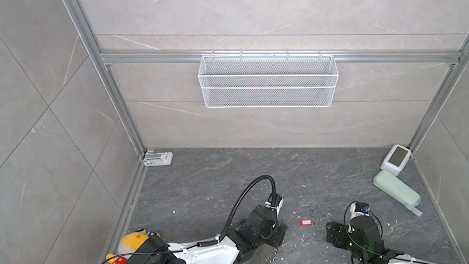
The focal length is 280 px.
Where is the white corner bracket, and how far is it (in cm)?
(152, 158), 117.7 cm
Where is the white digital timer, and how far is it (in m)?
(395, 160), 1.142 m
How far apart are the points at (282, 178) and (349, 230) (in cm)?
38.6
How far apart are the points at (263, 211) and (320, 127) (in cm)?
61.7
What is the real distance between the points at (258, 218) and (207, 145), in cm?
67.3
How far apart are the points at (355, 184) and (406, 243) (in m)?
0.276
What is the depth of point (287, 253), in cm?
93.1
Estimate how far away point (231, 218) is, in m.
0.663
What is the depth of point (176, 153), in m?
1.217
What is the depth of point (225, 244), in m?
0.621
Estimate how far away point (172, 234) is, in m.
0.980
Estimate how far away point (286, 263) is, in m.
0.909
